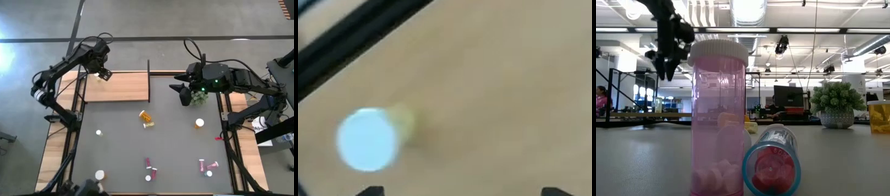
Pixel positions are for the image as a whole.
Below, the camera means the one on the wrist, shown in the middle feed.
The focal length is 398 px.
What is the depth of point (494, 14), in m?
0.213
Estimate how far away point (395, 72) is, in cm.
22.8
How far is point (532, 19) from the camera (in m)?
0.209
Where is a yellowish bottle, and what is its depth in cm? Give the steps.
Position in the image: (367, 140)
Edge pixels: (374, 108), (378, 170)
Apparent size = √((378 − 374)² + (170 − 108)²) = 62 px
True size ≈ 2.7 cm
Depth = focal length × true size / apparent size = 398 × 2.7 / 62 = 17.3 cm
